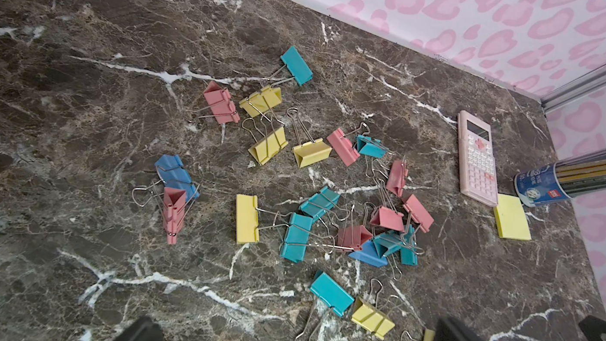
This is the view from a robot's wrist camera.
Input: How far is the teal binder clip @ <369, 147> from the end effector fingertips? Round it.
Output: Around 0.36 metres, I'd say.
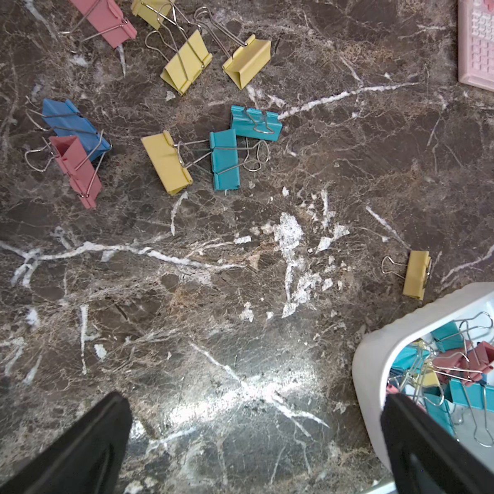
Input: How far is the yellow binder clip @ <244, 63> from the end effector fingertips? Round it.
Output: Around 0.29 metres, I'd say.
